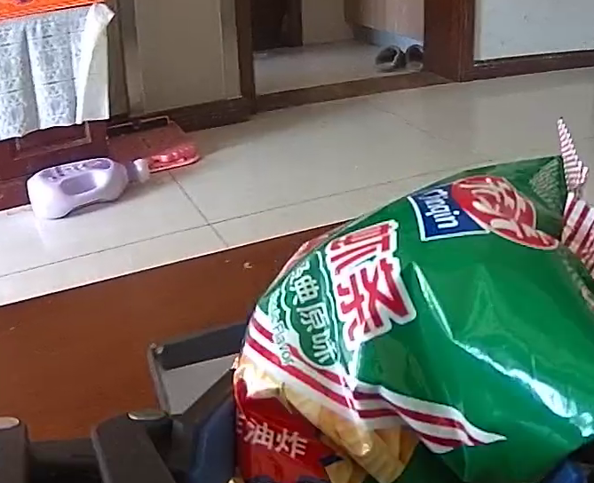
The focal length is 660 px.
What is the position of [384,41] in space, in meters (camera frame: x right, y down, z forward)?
(0.455, -1.083, 3.441)

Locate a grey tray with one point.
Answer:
[189, 360]

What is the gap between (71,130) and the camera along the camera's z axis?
1768mm

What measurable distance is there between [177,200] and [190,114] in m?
0.679

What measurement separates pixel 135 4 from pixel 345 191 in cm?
100.9

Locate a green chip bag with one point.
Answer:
(460,347)

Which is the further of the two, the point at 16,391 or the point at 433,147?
the point at 433,147

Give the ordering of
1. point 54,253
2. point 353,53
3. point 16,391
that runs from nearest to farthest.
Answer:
point 16,391 → point 54,253 → point 353,53

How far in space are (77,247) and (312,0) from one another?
2478 mm

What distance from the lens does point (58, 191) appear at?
1657 mm

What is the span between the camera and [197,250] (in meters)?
1.465

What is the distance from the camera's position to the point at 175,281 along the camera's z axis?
418 millimetres

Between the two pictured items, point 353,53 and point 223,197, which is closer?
point 223,197

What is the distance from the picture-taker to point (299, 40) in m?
3.573

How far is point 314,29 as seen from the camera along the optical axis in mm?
3595

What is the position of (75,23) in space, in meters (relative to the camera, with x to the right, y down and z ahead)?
(-0.601, -0.568, 1.619)

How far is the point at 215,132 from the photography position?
2237mm

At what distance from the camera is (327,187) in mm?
1732

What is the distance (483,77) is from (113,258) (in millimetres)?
1996
